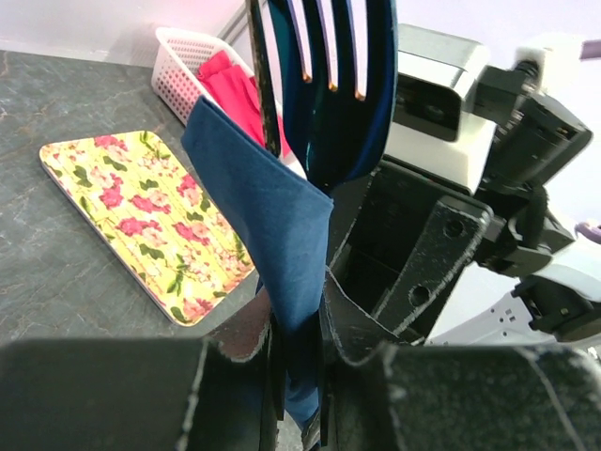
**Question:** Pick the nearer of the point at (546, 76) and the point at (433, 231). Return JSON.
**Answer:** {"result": "point at (433, 231)"}

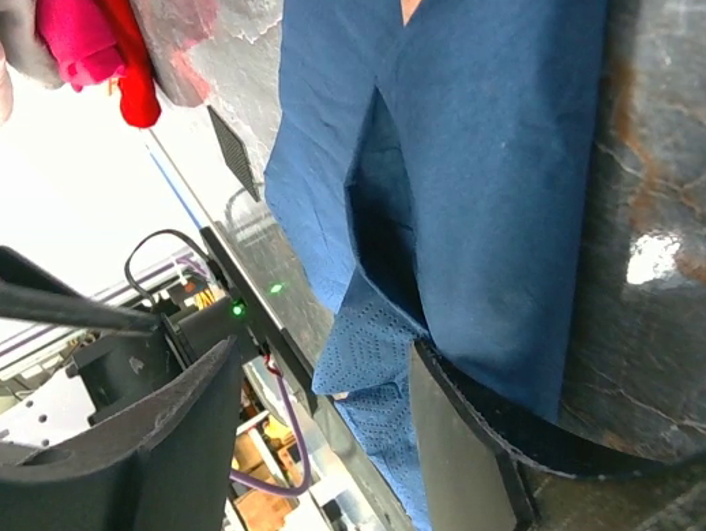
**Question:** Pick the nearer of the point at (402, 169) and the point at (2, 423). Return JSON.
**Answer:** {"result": "point at (402, 169)"}

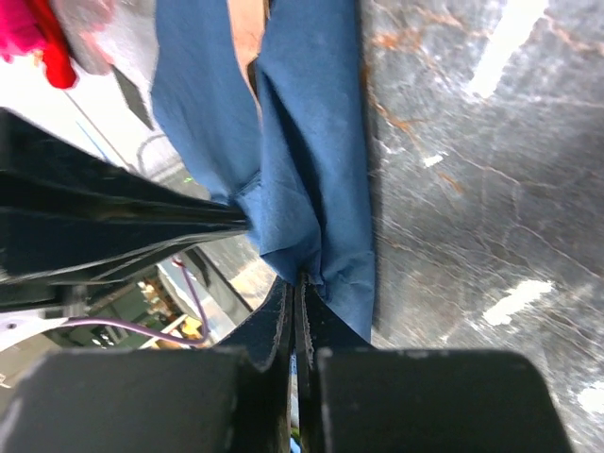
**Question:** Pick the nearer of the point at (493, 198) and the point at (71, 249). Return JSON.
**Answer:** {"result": "point at (493, 198)"}

